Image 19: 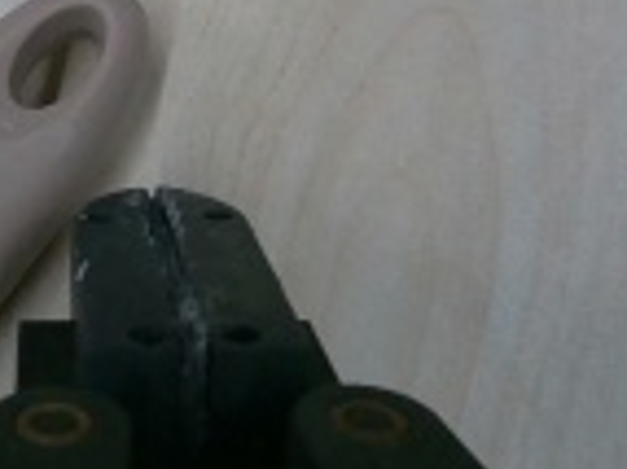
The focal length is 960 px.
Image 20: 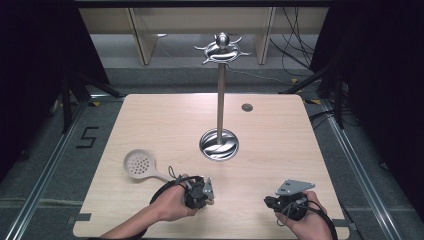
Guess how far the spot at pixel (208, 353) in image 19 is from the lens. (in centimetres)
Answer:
7.8 cm.
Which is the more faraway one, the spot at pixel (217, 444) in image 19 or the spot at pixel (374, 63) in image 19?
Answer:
The spot at pixel (374, 63) in image 19.
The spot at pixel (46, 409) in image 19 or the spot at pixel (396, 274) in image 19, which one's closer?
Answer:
The spot at pixel (46, 409) in image 19.
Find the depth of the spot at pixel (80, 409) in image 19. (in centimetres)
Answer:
7.0 cm.
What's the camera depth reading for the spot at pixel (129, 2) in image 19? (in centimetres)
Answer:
11.8 cm.
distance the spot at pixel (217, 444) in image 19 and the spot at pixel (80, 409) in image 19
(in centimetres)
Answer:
1.3 cm.
